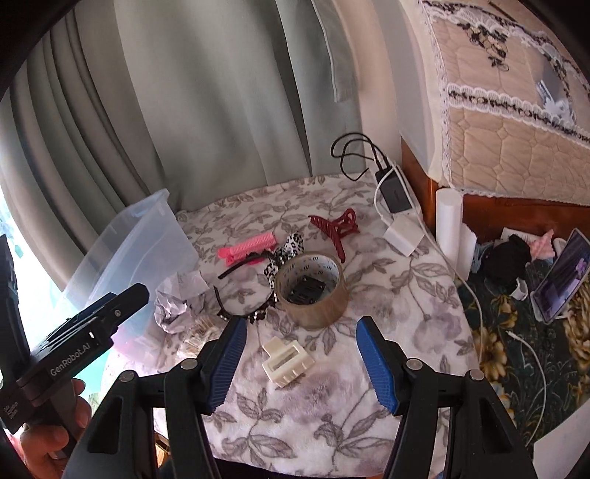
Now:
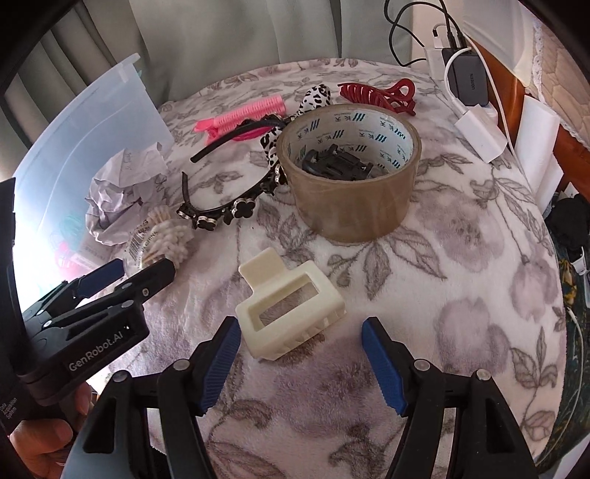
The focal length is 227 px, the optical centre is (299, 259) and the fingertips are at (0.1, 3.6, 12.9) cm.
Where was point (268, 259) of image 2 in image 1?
[276, 341]
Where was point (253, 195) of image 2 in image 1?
[264, 308]
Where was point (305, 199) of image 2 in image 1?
[290, 310]
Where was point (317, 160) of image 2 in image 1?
[294, 291]
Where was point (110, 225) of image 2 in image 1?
[172, 321]
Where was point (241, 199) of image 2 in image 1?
[258, 311]
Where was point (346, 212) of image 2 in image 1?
[309, 316]
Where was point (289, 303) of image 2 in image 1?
[286, 360]
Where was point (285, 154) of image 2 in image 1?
[278, 290]
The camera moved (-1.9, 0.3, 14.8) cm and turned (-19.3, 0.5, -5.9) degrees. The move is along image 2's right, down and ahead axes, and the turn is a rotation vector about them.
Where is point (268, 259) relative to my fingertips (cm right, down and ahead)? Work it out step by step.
Same point in image 1: (276, 341)
Lens distortion: small
With the camera's turn undone = (276, 341) rotated by (19.3, -0.5, 5.9) degrees = (271, 259)
Parallax in x = 271 - 268 = 3 px, too small to triangulate
Depth by eye ≈ 12.2 cm
Right of the camera = (x - centre x) · depth / focal length = (268 - 299) · 12.2 / 227 = -1.7 cm
Down from the camera = (y - centre y) · depth / focal length = (259 - 259) · 12.2 / 227 = 0.0 cm
Offset = (right, down, depth) - fingertips = (-1.7, 0.0, 12.2) - (0.1, 3.6, 12.9) = (-1.8, -3.6, -0.7) cm
Between the fingers? no
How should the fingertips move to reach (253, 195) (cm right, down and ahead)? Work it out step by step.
Same point in image 1: (264, 308)
Lens distortion: too large to triangulate
Depth by eye ≈ 15.4 cm
Right of the camera ≈ -3.3 cm
Down from the camera ≈ -4.5 cm
Offset = (right, down, depth) - fingertips = (-3.3, -4.5, 15.4) - (0.1, 3.6, 12.9) = (-3.4, -8.1, 2.5) cm
Between the fingers? no
